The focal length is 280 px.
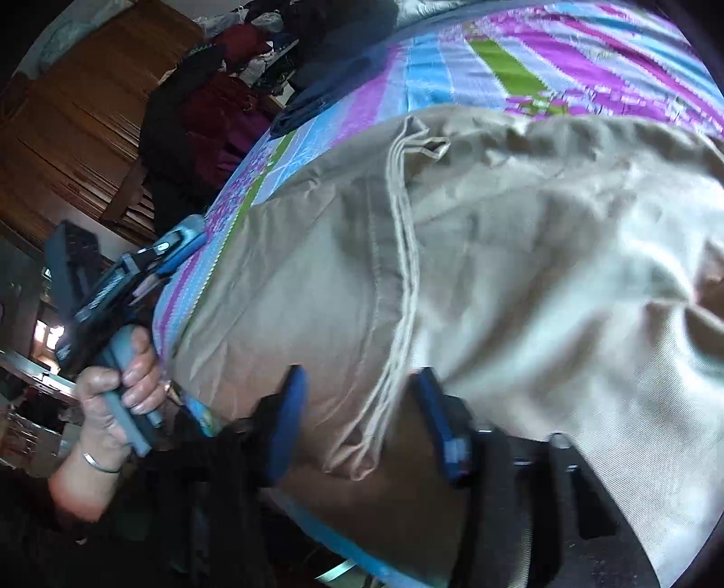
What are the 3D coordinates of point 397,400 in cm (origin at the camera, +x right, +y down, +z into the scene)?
(1.7, 4.6, 12.3)

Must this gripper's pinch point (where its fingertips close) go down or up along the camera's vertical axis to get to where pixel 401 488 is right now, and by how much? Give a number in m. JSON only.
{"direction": "down", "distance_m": 0.050}

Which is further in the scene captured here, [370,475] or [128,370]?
[128,370]

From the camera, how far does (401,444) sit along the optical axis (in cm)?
11.5

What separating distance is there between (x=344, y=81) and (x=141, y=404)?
66.0 cm

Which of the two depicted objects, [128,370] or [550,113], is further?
[128,370]

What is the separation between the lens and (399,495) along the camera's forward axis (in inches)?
4.18

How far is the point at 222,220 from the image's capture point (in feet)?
1.893

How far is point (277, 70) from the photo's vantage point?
1048mm

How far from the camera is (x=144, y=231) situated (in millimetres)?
1192

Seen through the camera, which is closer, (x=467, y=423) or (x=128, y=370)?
(x=467, y=423)

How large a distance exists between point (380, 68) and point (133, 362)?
0.641 m

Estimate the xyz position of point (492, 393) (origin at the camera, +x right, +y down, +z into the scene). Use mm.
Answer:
(56, 39, 104)

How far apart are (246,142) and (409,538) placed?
1.413 m

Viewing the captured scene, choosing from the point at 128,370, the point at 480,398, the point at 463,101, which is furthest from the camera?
the point at 463,101

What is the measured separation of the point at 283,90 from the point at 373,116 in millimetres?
1128

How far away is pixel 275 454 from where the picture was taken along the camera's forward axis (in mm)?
69

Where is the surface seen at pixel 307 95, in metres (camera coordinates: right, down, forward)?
(-0.129, -0.509, 0.536)

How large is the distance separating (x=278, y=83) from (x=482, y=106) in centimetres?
133.9

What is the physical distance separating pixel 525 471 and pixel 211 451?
93 mm

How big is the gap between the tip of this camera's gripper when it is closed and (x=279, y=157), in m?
0.545

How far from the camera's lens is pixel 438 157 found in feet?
0.559

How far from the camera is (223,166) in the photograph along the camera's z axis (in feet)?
3.309

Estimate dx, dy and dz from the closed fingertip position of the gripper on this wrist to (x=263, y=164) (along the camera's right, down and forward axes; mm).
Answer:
(-227, -355, 431)

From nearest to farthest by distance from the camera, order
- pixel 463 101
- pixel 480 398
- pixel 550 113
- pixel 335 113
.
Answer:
pixel 480 398
pixel 550 113
pixel 463 101
pixel 335 113

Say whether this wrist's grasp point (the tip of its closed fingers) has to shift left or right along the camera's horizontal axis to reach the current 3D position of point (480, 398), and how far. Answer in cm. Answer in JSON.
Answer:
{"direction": "right", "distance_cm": 5.0}

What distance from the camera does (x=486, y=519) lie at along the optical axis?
41 millimetres
